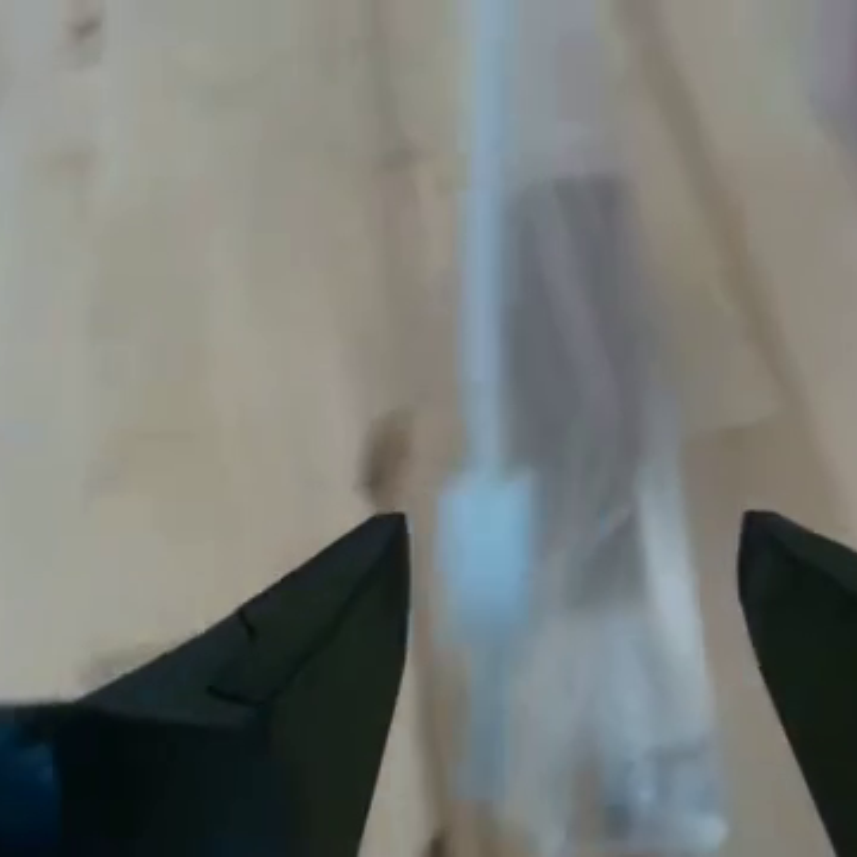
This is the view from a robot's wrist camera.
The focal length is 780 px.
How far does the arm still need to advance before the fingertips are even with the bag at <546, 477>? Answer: 0.120 meters
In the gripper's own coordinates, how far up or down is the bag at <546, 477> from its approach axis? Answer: 0.041 meters down
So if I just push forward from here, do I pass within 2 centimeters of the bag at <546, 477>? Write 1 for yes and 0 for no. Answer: 0
